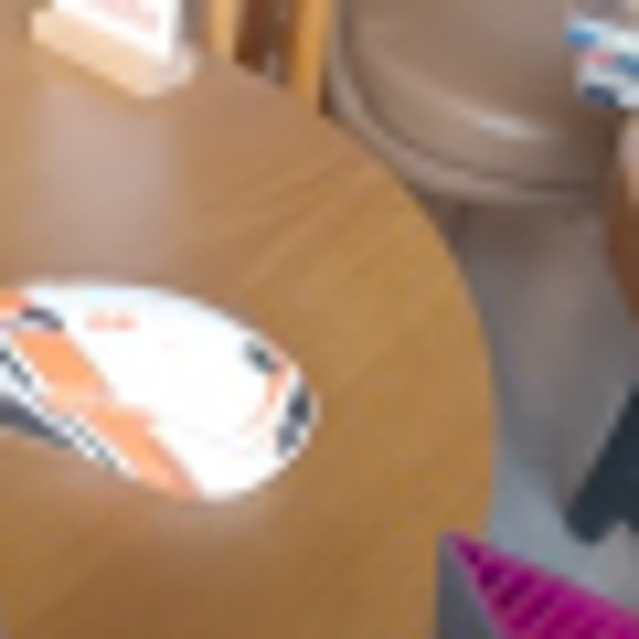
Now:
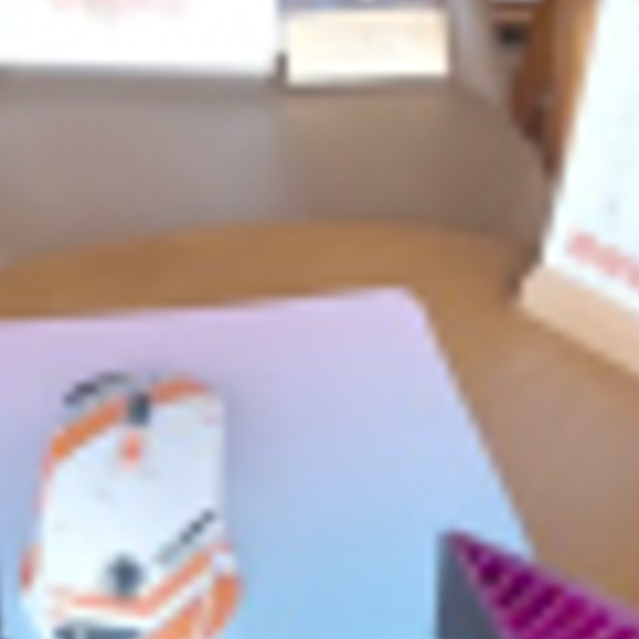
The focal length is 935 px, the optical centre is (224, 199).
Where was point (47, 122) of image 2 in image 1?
out of view
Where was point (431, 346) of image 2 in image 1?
out of view
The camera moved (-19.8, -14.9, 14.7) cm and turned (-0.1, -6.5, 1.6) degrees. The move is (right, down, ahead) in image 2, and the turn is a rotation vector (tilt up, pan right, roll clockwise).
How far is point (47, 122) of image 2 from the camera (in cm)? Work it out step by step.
Same point in image 1: out of view, so can't triangulate
Depth ≈ 76.6 cm
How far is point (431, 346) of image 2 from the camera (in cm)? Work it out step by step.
Same point in image 1: out of view, so can't triangulate
Depth ≈ 40.6 cm
